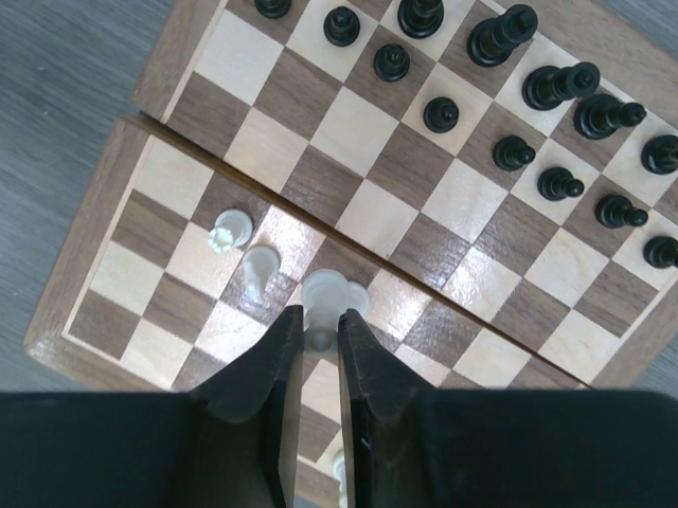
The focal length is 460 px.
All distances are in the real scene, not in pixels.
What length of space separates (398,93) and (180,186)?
110 mm

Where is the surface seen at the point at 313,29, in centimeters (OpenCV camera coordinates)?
(-1.1, -9.8, 20.0)

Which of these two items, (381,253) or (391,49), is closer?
(391,49)

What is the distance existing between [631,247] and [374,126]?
13.6cm

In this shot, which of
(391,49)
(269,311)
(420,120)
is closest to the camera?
(391,49)

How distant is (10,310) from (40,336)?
0.147 feet

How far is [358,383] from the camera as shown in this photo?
0.082 m

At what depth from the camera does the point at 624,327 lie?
23.1 centimetres

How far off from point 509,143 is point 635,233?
78 mm

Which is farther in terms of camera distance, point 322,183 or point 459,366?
point 459,366

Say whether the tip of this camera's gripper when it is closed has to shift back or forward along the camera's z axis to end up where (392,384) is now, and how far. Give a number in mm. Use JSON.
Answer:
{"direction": "back", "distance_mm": 68}

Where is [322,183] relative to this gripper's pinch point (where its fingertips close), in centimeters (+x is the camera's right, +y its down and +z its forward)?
(-0.1, -5.3, 6.7)

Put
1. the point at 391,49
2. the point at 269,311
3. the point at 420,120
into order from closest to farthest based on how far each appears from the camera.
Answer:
the point at 391,49, the point at 420,120, the point at 269,311

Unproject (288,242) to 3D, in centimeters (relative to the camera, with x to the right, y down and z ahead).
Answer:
(-2.5, -0.5, 22.3)

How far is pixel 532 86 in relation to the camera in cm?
19.9

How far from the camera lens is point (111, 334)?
0.238m

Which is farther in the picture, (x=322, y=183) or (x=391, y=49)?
(x=322, y=183)

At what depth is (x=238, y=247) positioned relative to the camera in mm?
224

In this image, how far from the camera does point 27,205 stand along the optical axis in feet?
0.814

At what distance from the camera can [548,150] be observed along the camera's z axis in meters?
0.212

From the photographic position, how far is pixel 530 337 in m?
0.233

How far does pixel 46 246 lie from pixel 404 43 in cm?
21.9

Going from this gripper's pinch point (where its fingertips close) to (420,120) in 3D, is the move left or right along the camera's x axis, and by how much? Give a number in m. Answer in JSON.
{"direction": "right", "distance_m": 0.043}

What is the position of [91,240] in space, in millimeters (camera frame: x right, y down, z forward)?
(-123, -7, 224)

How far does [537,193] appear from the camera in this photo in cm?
21.6

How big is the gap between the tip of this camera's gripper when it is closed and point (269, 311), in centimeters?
8.9
